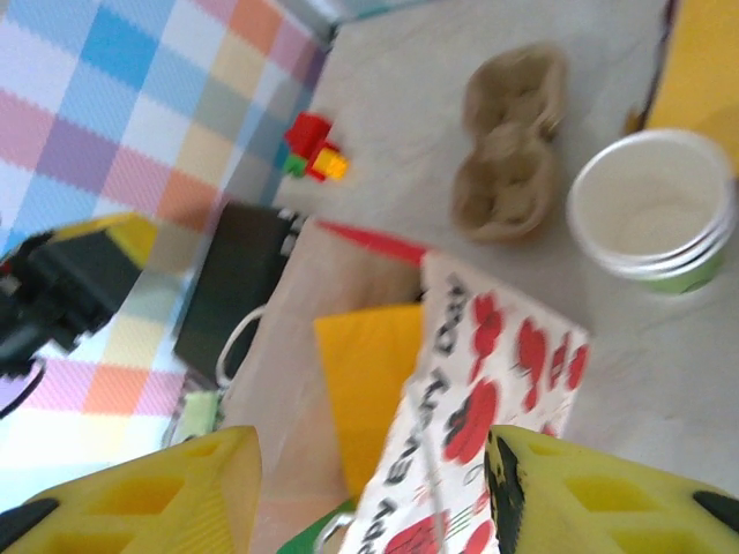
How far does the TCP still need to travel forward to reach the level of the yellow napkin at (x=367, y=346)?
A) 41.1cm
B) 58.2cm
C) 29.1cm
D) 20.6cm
D
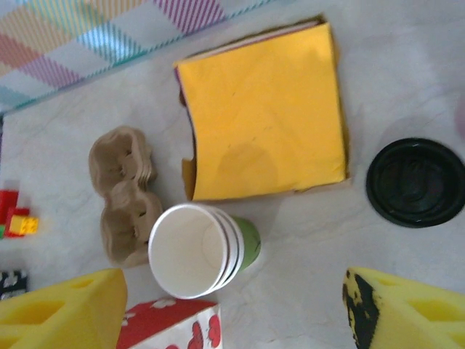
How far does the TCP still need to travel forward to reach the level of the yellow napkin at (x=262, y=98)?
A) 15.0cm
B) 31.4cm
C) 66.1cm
B
